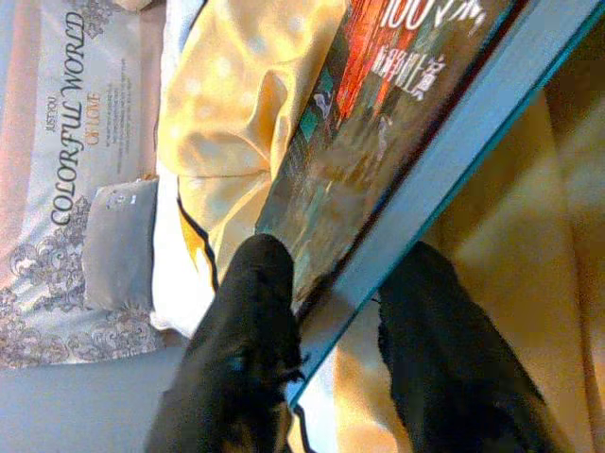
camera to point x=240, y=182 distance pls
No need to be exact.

24 cm.

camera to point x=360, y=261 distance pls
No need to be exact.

8 cm.

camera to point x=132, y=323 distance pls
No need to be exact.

118 cm.

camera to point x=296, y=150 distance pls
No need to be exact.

20 cm.

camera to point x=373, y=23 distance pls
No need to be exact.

12 cm.

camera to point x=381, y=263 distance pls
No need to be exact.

8 cm.

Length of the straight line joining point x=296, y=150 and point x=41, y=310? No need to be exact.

129 cm.

